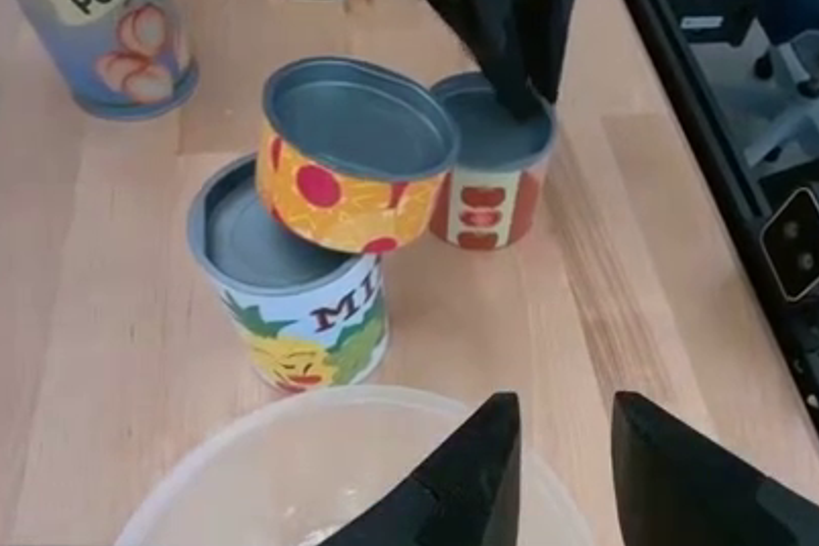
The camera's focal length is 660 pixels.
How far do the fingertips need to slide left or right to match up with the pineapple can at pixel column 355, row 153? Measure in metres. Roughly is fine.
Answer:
0.06 metres to the left
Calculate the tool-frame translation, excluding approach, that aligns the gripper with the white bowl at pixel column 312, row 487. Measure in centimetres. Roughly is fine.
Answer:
8 centimetres to the left / 10 centimetres down
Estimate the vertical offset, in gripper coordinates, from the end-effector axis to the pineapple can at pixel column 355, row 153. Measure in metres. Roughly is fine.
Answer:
0.03 metres up
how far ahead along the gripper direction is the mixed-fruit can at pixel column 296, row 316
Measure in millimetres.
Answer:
approx. 113 millimetres
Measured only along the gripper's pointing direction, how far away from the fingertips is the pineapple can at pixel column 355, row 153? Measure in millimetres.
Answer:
approx. 118 millimetres
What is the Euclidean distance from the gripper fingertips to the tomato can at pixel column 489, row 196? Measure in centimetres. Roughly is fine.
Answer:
approx. 20 centimetres
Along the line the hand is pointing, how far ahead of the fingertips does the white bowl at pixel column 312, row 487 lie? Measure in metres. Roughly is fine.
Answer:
approx. 0.12 metres
